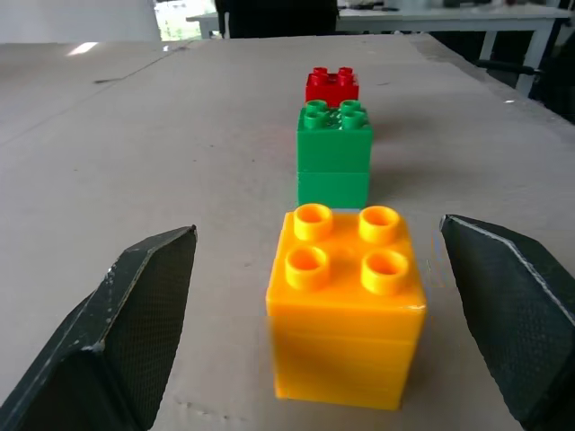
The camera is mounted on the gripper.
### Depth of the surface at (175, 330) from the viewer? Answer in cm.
About 8.6 centimeters.

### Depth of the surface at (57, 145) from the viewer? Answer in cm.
About 24.0 centimeters.

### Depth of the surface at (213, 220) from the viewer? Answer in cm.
About 15.7 centimeters.

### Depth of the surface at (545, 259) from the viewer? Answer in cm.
About 6.7 centimeters.

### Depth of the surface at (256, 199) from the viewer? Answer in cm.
About 17.1 centimeters.

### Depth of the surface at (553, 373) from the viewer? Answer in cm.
About 5.8 centimeters.

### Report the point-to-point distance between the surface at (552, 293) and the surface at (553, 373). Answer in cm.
Straight line: 1.3 centimeters.

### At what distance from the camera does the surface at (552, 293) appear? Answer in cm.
About 6.0 centimeters.

